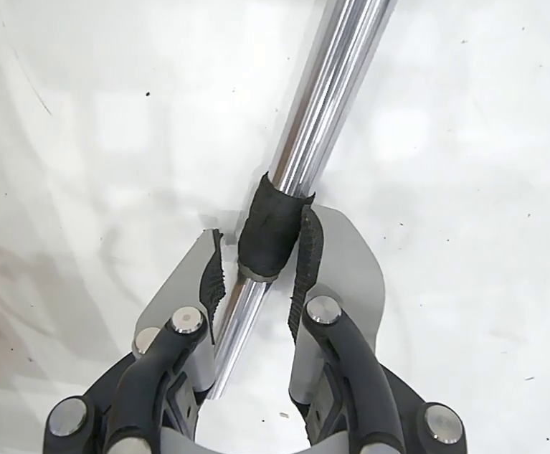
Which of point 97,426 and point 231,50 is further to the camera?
point 231,50

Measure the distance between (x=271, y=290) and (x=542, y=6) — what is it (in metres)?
0.12

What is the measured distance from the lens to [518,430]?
17.4 cm

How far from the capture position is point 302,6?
0.09 metres

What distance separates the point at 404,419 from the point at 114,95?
118 mm

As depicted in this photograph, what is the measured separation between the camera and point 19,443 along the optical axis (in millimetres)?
278

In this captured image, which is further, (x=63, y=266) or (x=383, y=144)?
(x=63, y=266)

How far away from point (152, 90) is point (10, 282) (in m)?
0.13

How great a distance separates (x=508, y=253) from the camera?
0.12 metres

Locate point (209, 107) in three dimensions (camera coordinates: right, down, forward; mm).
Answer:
(-21, -36, 105)

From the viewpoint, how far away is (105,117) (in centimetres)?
11.1

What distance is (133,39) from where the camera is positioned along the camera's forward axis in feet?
0.32

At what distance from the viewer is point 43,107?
0.11 m

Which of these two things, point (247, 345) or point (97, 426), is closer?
point (97, 426)

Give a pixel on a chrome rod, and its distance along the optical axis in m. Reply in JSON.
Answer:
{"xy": [346, 46], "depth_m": 0.087}

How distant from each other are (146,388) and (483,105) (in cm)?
11.1

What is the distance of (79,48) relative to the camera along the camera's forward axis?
0.10m

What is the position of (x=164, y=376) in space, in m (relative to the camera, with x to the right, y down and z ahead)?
(-0.024, 0.032, 0.073)
